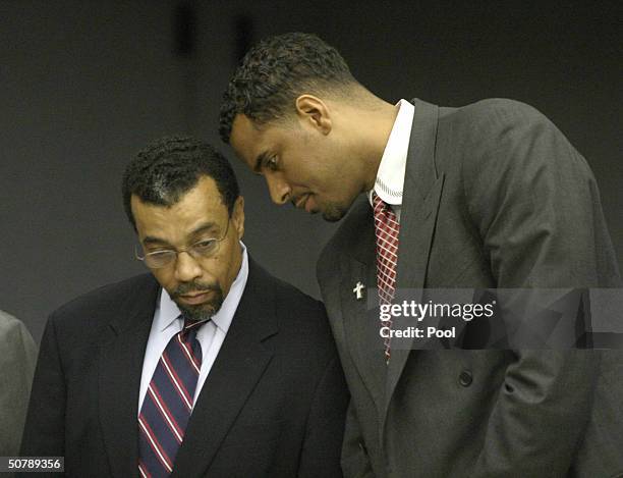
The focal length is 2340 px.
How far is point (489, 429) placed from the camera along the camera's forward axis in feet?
14.1

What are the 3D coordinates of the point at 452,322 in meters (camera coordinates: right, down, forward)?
(0.28, 0.16, 4.58)

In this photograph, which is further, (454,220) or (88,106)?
(88,106)

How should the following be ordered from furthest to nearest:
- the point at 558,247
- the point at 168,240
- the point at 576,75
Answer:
the point at 576,75, the point at 168,240, the point at 558,247

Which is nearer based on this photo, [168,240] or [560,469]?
[560,469]

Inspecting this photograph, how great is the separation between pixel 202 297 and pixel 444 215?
83 centimetres

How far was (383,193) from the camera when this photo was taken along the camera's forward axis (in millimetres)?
4727

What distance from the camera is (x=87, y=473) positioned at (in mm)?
5105

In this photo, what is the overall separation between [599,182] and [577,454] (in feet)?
14.6

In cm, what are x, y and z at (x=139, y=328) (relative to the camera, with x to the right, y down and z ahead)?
(-39, 20, 528)

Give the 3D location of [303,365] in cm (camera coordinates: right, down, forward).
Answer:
(-2, 28, 512)

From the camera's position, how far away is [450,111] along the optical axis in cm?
466

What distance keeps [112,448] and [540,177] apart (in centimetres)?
132

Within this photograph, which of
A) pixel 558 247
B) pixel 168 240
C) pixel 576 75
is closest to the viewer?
pixel 558 247

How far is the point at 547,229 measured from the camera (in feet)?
13.4

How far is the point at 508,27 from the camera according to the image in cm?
852

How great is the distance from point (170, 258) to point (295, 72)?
56 centimetres

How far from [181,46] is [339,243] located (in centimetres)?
361

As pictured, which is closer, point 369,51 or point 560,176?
point 560,176

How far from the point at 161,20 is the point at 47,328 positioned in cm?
342

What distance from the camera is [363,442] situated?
4.92 meters

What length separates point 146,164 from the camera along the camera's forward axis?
5.19 metres

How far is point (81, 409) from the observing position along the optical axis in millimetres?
5133
